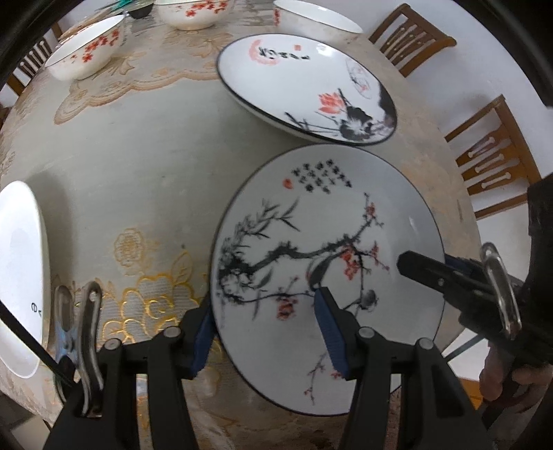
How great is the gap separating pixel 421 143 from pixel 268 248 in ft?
0.847

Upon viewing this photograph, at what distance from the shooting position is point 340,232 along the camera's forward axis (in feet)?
0.466

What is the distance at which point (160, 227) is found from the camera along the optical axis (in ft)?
0.423

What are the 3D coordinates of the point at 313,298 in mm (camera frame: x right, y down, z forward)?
(29, 39, 129)

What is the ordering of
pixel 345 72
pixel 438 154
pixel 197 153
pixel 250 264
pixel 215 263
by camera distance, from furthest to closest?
pixel 438 154 > pixel 345 72 > pixel 197 153 > pixel 250 264 > pixel 215 263

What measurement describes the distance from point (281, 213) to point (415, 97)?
0.367m

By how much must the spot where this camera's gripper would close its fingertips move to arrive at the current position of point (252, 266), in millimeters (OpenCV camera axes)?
(-9, -18, -11)

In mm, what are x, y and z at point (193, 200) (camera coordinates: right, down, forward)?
(-51, -25, 137)

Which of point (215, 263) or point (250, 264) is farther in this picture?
point (250, 264)

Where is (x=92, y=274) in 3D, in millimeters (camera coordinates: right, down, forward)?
(-126, 27, 111)

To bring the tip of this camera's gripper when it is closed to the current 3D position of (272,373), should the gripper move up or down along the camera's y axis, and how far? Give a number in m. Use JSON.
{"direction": "down", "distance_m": 0.039}

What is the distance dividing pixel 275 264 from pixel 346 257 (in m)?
0.052

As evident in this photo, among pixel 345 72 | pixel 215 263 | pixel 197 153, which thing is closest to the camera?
pixel 215 263

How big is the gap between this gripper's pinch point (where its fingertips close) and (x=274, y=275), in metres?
0.014

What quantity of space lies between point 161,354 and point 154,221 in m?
0.095

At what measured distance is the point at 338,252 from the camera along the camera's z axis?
0.456 ft

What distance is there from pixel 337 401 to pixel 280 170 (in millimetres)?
148

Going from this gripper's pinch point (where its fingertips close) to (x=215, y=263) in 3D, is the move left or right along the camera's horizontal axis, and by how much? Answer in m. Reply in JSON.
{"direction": "left", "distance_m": 0.025}

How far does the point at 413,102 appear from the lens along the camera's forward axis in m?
0.237

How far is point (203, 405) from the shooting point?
10.7 centimetres

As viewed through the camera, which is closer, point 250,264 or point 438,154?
point 250,264

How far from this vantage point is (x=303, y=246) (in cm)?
13.4

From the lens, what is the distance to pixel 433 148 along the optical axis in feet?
0.705

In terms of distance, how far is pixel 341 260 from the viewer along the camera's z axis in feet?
0.452

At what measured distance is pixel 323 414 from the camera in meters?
0.088

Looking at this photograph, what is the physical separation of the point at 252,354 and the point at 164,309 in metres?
0.064

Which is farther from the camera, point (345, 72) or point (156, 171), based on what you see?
point (345, 72)
